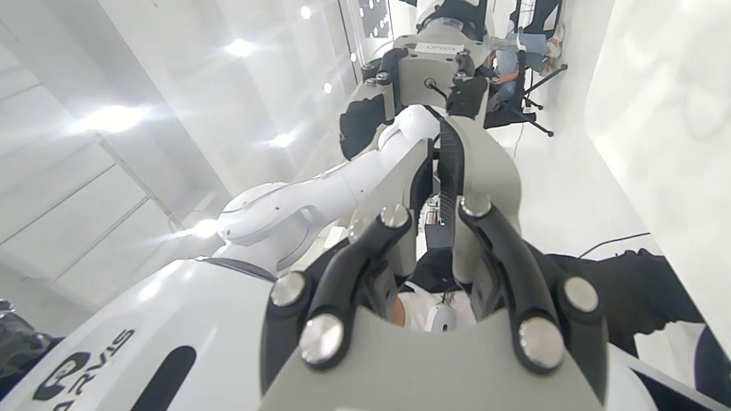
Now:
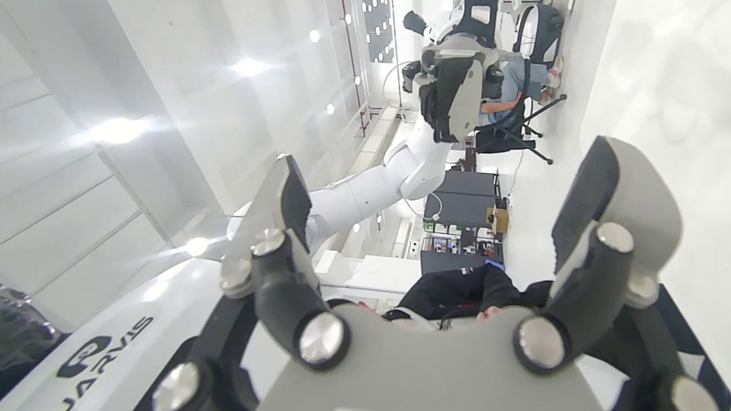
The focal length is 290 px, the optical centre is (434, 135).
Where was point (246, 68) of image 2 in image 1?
[238, 49]
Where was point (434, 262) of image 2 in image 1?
[437, 237]
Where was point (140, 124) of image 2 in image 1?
[137, 111]
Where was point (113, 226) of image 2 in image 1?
[122, 213]
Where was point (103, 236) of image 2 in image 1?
[114, 223]
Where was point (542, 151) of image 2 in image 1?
[543, 124]
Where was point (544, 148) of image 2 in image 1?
[544, 120]
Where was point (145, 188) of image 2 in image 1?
[149, 175]
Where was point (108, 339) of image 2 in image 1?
[86, 355]
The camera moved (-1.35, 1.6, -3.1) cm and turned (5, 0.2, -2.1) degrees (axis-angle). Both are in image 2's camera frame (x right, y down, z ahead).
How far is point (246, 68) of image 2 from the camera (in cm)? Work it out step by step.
In image 1: (238, 49)
Lens distortion: small
Corrected for the turn = (238, 49) rotated by (-5, -0.2, 2.1) degrees = (244, 69)
Parallax in x = 244 - 246 = -2 px, too small to triangulate
Depth ≈ 402.7 cm
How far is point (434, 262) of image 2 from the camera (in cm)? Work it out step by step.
In image 1: (437, 237)
Lens distortion: small
Corrected for the turn = (437, 237) rotated by (-5, -0.2, 2.1) degrees = (432, 266)
Parallax in y = 266 - 262 = 4 px, too small to triangulate
Depth ≈ 474.5 cm
